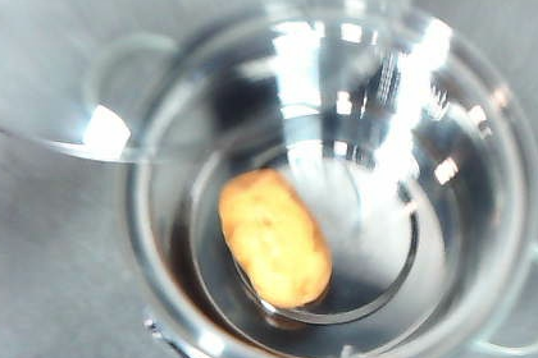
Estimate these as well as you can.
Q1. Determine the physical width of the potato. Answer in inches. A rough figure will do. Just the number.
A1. 2

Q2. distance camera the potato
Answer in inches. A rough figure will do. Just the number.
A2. 13

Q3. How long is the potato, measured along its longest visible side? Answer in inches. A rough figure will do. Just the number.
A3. 4

